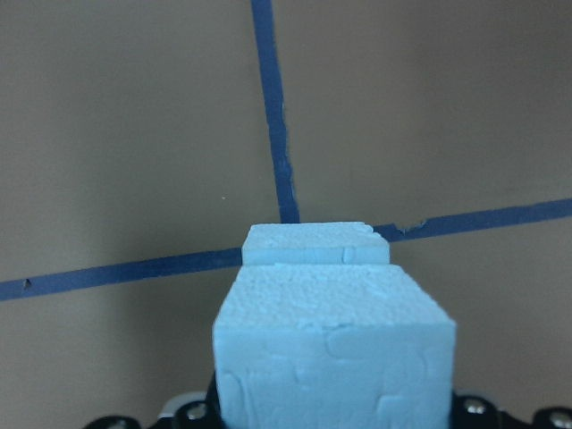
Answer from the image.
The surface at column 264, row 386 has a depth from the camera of 10.9 cm.
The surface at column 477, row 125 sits 21.0 cm from the camera.
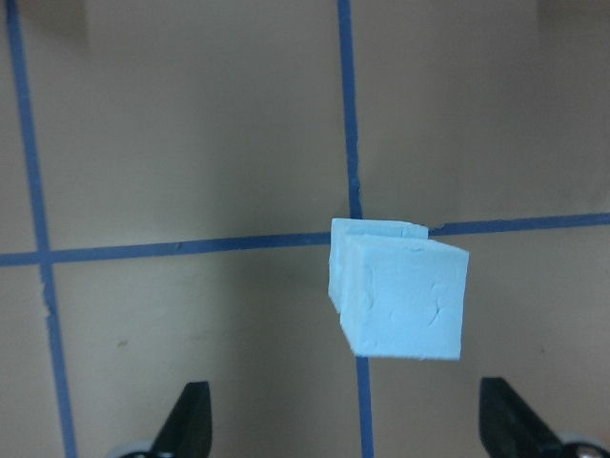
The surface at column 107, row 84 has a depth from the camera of 35.7 cm.
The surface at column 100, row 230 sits 36.5 cm from the camera.
